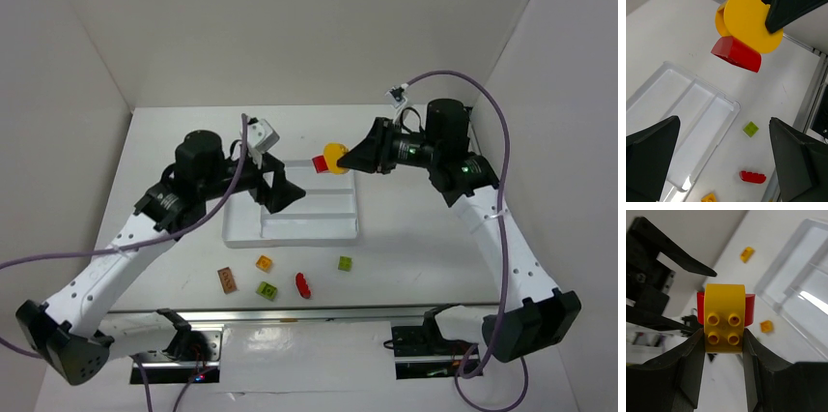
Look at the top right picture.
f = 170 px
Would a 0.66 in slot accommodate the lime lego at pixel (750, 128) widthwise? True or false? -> False
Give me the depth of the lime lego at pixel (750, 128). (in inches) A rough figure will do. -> Approximately 19 in
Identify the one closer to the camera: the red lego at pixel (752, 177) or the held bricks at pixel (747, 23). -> The held bricks
